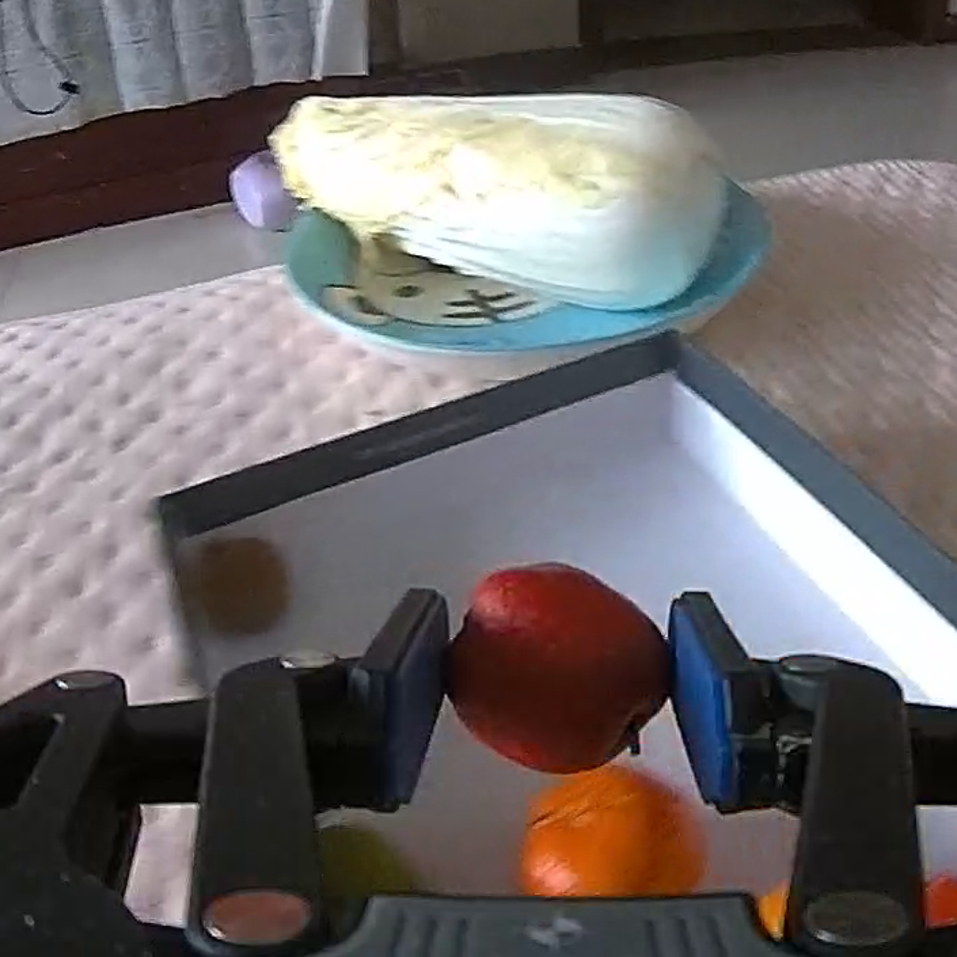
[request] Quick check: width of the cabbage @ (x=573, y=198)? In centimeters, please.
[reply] 7.4 centimeters
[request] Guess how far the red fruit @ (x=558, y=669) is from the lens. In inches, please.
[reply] 5.4 inches
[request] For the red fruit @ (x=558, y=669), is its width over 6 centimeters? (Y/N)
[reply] N
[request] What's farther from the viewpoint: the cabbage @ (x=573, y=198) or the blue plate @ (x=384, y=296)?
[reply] the blue plate
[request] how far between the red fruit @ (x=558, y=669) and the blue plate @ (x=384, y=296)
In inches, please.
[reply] 12.4 inches
